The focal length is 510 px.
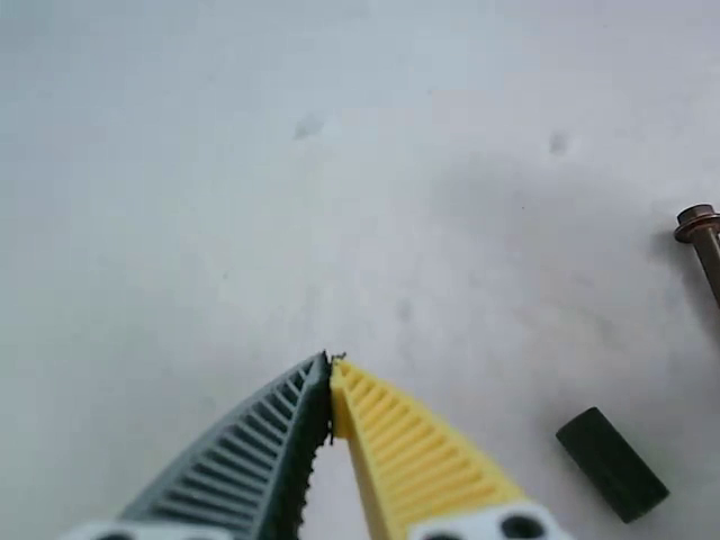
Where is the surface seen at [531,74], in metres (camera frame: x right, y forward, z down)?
(0.101, 0.302, -0.117)

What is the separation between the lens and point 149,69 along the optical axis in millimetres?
349

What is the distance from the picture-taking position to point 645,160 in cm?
25.6

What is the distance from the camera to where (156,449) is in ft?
0.654

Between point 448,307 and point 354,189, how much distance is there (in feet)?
0.273

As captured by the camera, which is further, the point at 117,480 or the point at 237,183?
the point at 237,183

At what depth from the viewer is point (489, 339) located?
21.0 centimetres

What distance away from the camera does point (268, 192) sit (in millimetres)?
268

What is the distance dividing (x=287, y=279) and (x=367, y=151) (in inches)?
3.55

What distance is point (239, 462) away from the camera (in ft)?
0.286

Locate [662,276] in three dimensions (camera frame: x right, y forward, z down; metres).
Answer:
(0.129, 0.219, 0.002)

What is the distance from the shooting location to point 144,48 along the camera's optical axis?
36.5cm

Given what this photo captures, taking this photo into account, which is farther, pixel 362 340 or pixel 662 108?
pixel 662 108

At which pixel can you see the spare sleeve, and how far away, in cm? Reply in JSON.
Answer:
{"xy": [613, 464], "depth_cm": 16.7}

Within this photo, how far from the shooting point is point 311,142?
0.287 meters

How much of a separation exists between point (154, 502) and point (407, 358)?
0.455ft

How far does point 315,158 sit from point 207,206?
0.064m

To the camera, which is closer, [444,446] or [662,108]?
[444,446]
